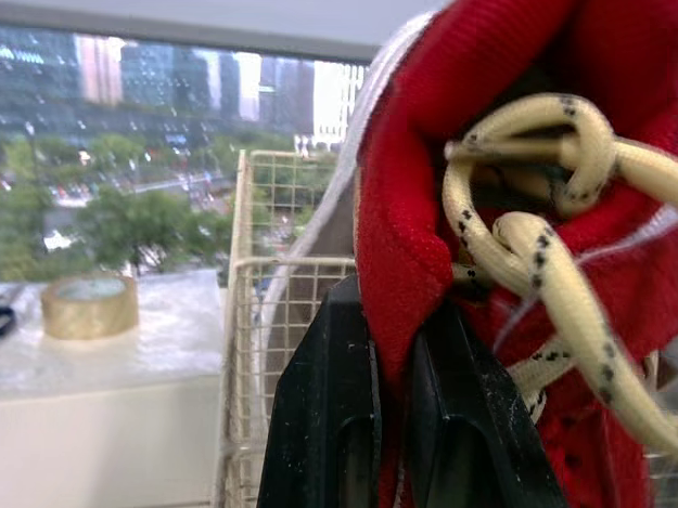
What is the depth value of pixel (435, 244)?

6.3 cm

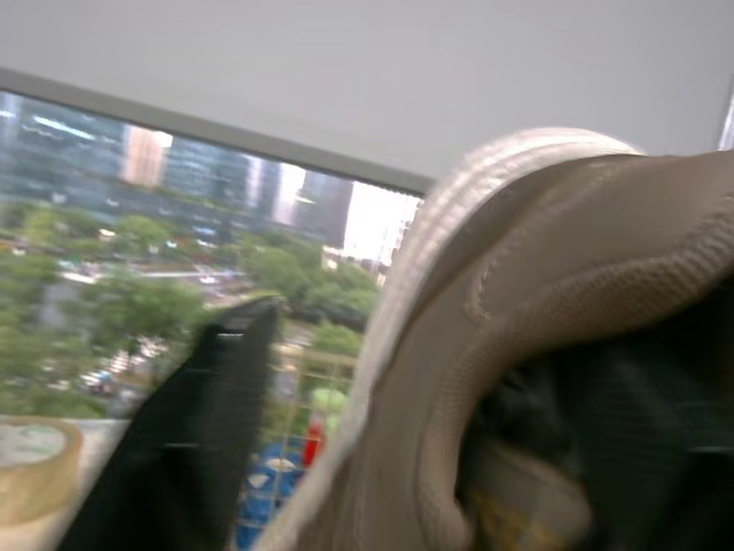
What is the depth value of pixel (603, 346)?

7.4 cm

